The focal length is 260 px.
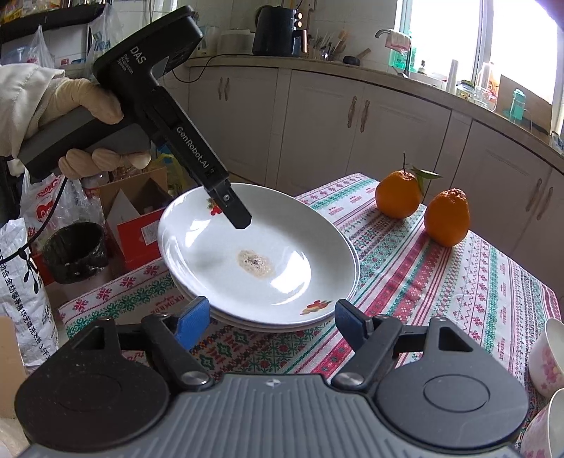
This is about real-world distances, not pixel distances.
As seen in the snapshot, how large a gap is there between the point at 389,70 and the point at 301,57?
52.1 centimetres

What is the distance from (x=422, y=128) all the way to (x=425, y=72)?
0.649 m

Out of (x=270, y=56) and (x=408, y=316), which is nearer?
(x=408, y=316)

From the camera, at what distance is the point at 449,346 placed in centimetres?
7.1

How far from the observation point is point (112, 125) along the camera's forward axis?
0.549ft

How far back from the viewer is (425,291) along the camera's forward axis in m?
0.281

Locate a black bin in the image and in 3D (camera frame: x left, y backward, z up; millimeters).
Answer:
(76,250), at (736, -778, -31)

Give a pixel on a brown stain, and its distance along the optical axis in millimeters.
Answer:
(254, 262), 260 millimeters

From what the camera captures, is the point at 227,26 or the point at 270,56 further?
the point at 227,26

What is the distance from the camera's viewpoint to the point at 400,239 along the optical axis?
0.367 m

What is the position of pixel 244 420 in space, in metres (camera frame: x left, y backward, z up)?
(0.006, -0.042, -0.034)

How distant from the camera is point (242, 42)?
1208 mm

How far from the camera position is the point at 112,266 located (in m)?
0.762

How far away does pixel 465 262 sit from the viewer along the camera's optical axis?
0.342 m

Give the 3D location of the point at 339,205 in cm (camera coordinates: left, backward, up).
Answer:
(-10.9, -42.1, 6.0)

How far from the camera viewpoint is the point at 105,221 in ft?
2.932

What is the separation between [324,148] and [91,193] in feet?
3.727

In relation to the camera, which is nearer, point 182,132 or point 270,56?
point 182,132

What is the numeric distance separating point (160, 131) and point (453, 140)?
3.334ft
